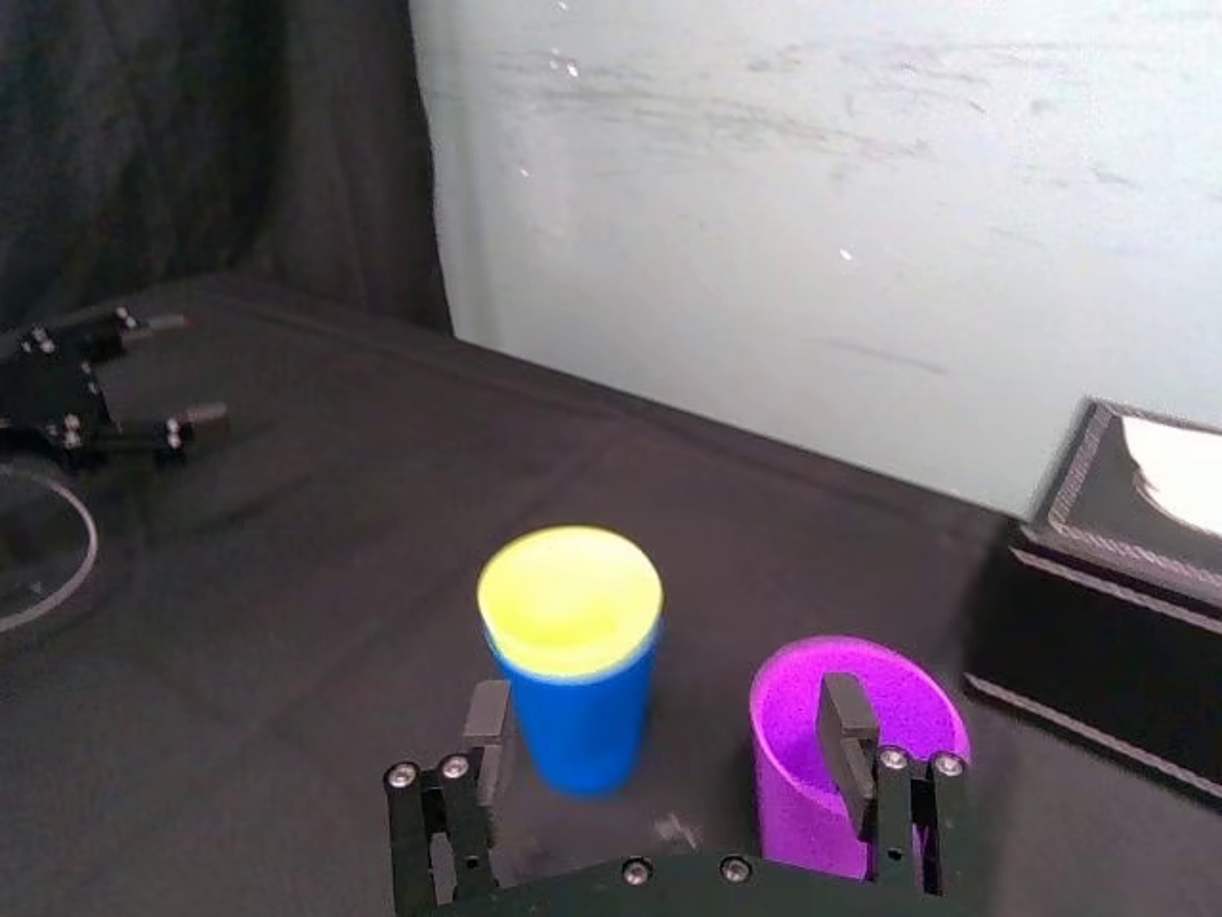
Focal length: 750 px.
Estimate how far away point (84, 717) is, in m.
0.34
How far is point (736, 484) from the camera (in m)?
0.47
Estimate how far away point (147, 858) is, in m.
0.28
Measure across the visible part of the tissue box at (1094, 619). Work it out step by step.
Physical size ≈ 15.6 cm
Opposite edges: (1094, 402), (1094, 746)
Size in the image = 746 - 402 = 344 px
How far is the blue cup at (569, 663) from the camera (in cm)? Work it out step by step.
Physical size ≈ 10.5 cm
Opposite edges: (569, 528), (569, 791)
Size in the image = 791 - 528 = 263 px
Depth = focal length * physical size / size in the image = 750 * 10.5 / 263 = 29.9 cm
